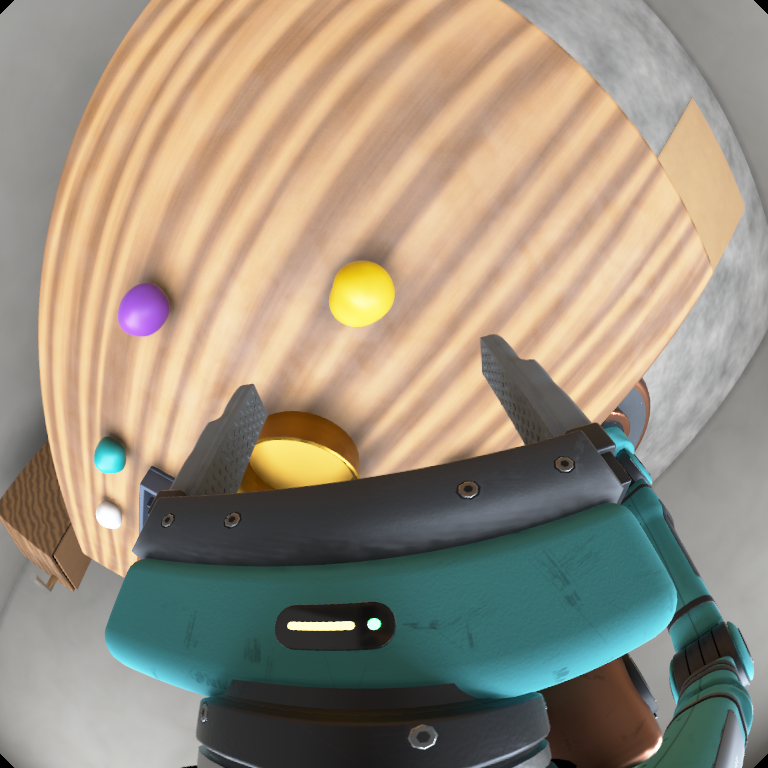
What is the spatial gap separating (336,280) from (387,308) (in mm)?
41

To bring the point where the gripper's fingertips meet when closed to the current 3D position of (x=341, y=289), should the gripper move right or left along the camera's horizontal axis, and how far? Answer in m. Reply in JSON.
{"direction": "left", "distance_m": 0.021}

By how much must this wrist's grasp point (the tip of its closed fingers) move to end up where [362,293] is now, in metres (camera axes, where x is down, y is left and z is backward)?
(-0.057, 0.006, -0.056)

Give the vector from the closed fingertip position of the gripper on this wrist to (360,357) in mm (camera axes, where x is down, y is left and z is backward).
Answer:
(-20, 13, -130)

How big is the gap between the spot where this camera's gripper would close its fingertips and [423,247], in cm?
13.9

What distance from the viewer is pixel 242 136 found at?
17.9 centimetres

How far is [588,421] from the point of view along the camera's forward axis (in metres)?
0.081

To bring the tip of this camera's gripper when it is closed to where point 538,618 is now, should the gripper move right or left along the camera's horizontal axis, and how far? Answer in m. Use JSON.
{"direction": "right", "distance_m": 0.030}

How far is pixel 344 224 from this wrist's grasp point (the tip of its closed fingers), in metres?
0.141

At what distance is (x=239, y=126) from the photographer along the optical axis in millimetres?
174

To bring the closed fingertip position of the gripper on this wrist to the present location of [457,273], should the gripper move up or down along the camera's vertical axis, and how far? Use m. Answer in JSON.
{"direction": "up", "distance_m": 0.087}

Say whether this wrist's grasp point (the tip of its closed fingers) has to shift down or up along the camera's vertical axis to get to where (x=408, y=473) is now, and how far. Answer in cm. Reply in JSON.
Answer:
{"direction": "down", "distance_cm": 2.2}

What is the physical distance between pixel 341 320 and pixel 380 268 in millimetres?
48

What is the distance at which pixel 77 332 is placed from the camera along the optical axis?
0.244 metres

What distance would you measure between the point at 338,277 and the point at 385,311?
0.041 m

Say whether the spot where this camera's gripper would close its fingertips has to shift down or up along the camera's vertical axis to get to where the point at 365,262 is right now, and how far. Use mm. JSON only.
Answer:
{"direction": "up", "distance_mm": 84}

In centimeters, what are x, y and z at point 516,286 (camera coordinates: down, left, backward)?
(-8.5, -11.5, -25.4)

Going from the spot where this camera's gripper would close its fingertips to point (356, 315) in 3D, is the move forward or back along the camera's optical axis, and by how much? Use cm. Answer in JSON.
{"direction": "forward", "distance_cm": 6.8}

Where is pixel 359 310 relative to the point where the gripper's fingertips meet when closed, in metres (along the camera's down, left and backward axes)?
(-0.047, 0.009, -0.063)

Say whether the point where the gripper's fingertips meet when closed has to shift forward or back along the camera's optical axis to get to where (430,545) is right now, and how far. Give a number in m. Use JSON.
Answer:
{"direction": "back", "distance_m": 0.103}
